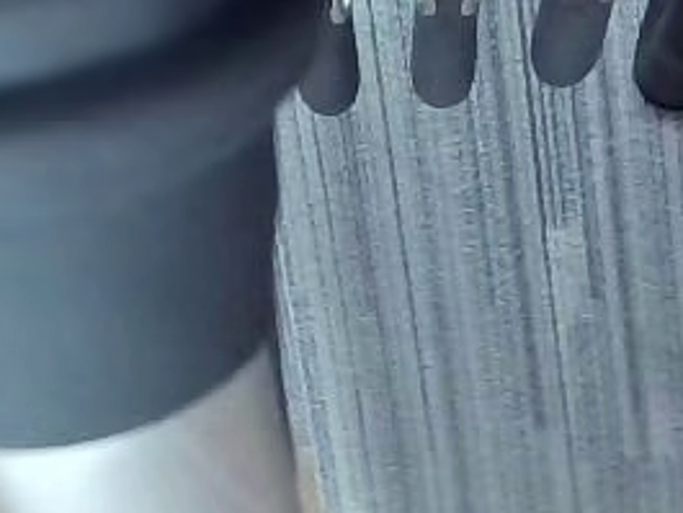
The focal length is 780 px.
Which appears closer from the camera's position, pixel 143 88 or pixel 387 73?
pixel 143 88

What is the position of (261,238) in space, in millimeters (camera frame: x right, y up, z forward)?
(-7, 1, 63)

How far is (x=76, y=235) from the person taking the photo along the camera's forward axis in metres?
0.052

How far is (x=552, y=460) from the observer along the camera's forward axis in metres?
0.632

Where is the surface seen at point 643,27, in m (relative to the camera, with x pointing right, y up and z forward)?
(0.211, 0.161, 0.552)

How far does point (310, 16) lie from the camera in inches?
2.44

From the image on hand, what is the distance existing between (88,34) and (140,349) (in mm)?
22

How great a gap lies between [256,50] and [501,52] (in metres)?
0.571

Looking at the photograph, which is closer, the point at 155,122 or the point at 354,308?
the point at 155,122

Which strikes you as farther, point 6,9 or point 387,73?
point 387,73

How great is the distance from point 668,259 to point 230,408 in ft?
1.882

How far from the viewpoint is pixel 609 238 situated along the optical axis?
23.26 inches

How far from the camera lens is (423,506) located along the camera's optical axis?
2.216 ft

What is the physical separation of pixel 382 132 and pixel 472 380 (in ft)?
0.711

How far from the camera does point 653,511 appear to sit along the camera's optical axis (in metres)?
0.613

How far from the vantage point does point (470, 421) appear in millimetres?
650

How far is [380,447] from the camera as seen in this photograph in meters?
0.680

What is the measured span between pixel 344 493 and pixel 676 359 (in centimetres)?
30.7

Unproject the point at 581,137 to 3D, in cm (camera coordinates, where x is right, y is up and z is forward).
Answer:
(17.9, 8.8, 58.6)

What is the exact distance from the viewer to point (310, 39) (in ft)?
0.206
